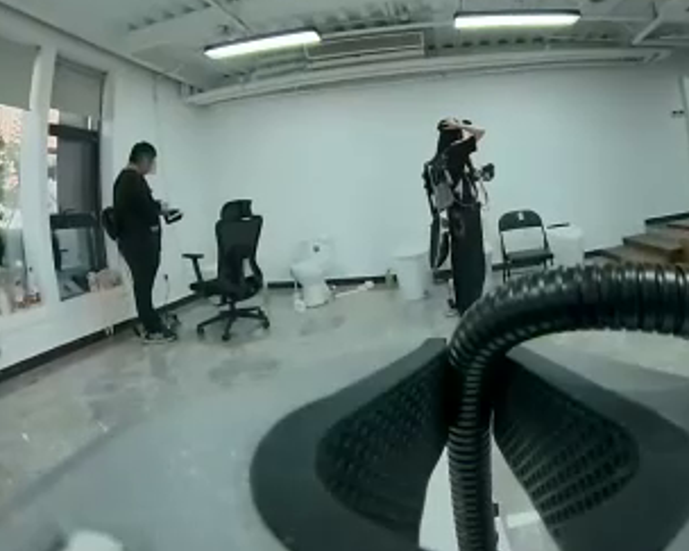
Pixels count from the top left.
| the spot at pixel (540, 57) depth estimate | 2.74 metres. |
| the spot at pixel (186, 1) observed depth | 2.37 metres. |
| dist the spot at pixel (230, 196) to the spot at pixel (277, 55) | 1.83 metres. |
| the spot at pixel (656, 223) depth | 3.10 metres. |
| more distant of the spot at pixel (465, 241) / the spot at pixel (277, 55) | The spot at pixel (277, 55). |
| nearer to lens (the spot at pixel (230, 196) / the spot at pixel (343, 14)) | The spot at pixel (343, 14). |
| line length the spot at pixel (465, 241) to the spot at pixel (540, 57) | 2.35 metres. |
